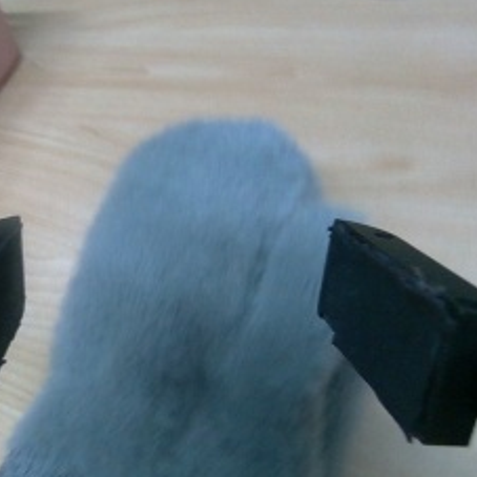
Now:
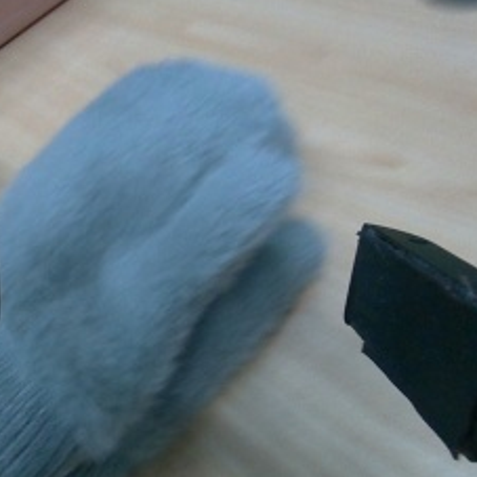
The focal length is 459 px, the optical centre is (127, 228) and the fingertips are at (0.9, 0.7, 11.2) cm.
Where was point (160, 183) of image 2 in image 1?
[231, 268]
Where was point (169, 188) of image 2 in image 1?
[240, 269]
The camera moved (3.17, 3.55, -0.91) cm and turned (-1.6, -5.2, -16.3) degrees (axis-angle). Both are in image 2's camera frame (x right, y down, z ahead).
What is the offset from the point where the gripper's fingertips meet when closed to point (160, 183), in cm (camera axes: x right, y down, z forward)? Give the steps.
Same point in image 1: (231, 268)
Lens distortion: small
Without the rotation = (231, 268) rotated by (1.6, 5.2, 16.3) degrees = (261, 290)
Parallax in y = 290 - 183 = 107 px
Pixels from centre = 290 - 228 = 62 px
Depth = (focal length * move down - pixels from centre * move ahead) / parallax = (459 * 3.55 - 62 * (-0.91)) / 107 = (1629.45 - (-56.42)) / 107 = 1685.87 / 107 = 15.8 cm
Right of the camera = (x - centre x) * depth / focal length = (160 - 127) * 15.8 / 459 = 1.1 cm
Down from the camera = (y - centre y) * depth / focal length = (183 - 228) * 15.8 / 459 = -1.5 cm
Offset = (right, down, depth) - fingertips = (1.1, -1.5, 15.8) - (0.9, 0.7, 11.2) = (0.2, -2.2, 4.6) cm
Between the fingers? no
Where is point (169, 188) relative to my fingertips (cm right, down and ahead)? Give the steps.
Same point in image 1: (240, 269)
Lens distortion: small
Without the rotation = (240, 269) rotated by (1.6, 5.2, 16.3) degrees = (270, 294)
Parallax in y = 294 - 188 = 106 px
Pixels from centre = 294 - 228 = 66 px
Depth = (focal length * move down - pixels from centre * move ahead) / parallax = (459 * 3.55 - 66 * (-0.91)) / 106 = (1629.45 - (-60.06)) / 106 = 1689.51 / 106 = 15.9 cm
Right of the camera = (x - centre x) * depth / focal length = (169 - 127) * 15.9 / 459 = 1.5 cm
Down from the camera = (y - centre y) * depth / focal length = (188 - 228) * 15.9 / 459 = -1.4 cm
Offset = (right, down, depth) - fingertips = (1.5, -1.4, 15.9) - (0.9, 0.7, 11.2) = (0.6, -2.1, 4.7) cm
Between the fingers? no
